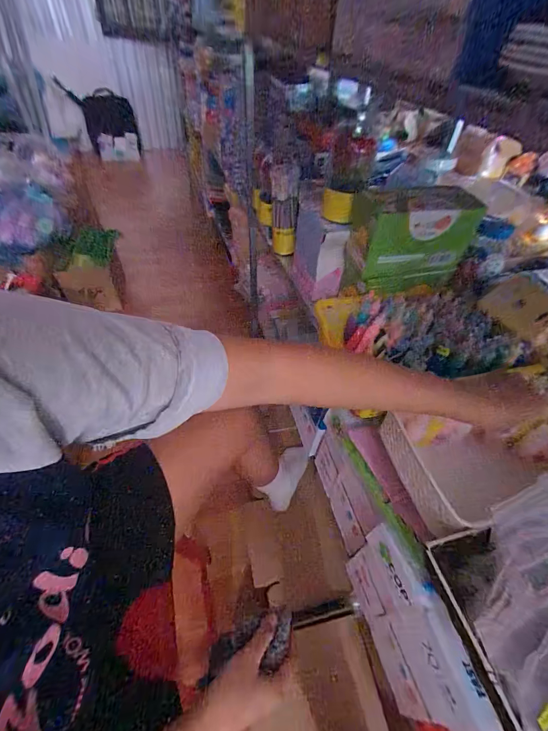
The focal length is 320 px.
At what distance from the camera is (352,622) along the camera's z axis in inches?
27.58

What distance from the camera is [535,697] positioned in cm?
25.3

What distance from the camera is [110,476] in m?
0.438

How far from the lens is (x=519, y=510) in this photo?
32.0 cm

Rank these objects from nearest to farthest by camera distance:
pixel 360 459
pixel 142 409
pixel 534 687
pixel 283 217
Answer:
pixel 142 409 < pixel 534 687 < pixel 360 459 < pixel 283 217

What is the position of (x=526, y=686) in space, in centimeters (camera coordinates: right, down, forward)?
(20.4, 25.9, 25.6)

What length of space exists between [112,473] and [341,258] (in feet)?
1.631

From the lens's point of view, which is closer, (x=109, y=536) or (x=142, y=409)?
(x=142, y=409)

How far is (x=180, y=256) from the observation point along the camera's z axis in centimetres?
121.8

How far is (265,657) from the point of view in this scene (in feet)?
1.143

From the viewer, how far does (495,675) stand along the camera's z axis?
0.841 ft

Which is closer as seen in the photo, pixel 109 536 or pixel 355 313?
pixel 109 536

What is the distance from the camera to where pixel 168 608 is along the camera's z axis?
43.0 cm

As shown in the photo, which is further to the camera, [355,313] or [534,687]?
[355,313]

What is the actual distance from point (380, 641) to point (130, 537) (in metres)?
0.441

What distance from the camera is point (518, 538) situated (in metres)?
0.309

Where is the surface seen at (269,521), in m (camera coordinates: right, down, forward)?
(-0.012, 0.415, 0.843)

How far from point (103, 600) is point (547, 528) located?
0.501 m

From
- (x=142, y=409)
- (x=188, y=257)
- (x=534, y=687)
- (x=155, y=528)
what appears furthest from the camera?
(x=188, y=257)

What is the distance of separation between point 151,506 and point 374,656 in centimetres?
58.4

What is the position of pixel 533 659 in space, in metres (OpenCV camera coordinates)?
(0.209, 0.237, 0.255)

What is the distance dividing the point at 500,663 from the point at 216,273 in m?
1.209

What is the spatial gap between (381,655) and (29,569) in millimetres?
571
